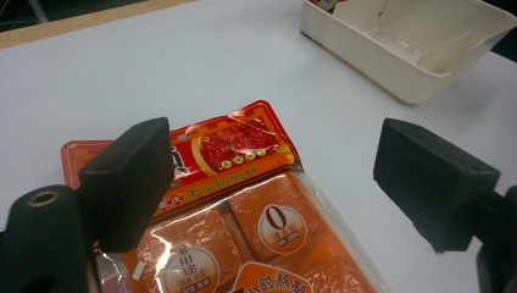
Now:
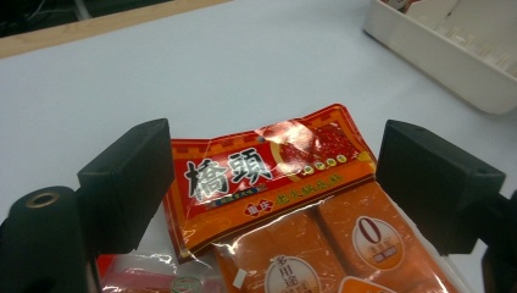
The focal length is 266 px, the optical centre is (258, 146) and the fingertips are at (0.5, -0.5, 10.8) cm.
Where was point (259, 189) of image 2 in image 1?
[173, 185]
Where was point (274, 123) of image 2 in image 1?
[198, 122]
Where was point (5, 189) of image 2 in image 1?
out of view
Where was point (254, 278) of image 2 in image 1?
[152, 269]
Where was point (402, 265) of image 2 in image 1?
[303, 248]
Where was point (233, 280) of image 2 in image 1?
[133, 272]
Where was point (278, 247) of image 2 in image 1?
[182, 238]
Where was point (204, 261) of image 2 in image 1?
[109, 256]
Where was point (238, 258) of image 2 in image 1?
[140, 251]
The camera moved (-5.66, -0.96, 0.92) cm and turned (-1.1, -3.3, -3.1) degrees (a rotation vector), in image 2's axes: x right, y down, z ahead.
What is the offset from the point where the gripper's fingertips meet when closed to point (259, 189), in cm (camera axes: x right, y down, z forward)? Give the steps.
Same point in image 1: (173, 185)
Lens distortion: small
Corrected for the turn = (173, 185) rotated by (1.1, 3.3, 3.1) degrees = (188, 175)
Disparity in x = 188 - 259 = -71 px
Pixels from centre = 188 - 258 = -70 px
Depth = (focal length * move right - pixels from centre * move ahead) / disparity = (266 * (-5.66) - (-70) * 0.92) / (-71) = (-1505.56 - (-64.4)) / (-71) = -1441.16 / (-71) = 20.3 cm
Right of the camera = (x - centre x) * depth / focal length = (259 - 258) * 20.3 / 266 = 0.1 cm
Down from the camera = (y - centre y) * depth / focal length = (189 - 146) * 20.3 / 266 = 3.3 cm
Offset = (right, down, depth) - fingertips = (0.1, 3.3, 20.3) - (0.5, -0.5, 10.8) = (-0.4, 3.8, 9.5) cm
Between the fingers? no
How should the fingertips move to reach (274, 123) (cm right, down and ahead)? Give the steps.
Same point in image 1: (198, 122)
Lens distortion: small
Corrected for the turn = (198, 122) rotated by (1.1, 3.3, 3.1) degrees = (215, 114)
Disparity in x = 215 - 274 = -59 px
Pixels from centre = 215 - 258 = -43 px
Depth = (focal length * move right - pixels from centre * move ahead) / disparity = (266 * (-5.66) - (-43) * 0.92) / (-59) = (-1505.56 - (-39.56)) / (-59) = -1466 / (-59) = 24.8 cm
Right of the camera = (x - centre x) * depth / focal length = (274 - 258) * 24.8 / 266 = 1.5 cm
Down from the camera = (y - centre y) * depth / focal length = (123 - 146) * 24.8 / 266 = -2.1 cm
Offset = (right, down, depth) - fingertips = (1.5, -2.1, 24.8) - (0.5, -0.5, 10.8) = (1.0, -1.6, 14.0) cm
Between the fingers? no
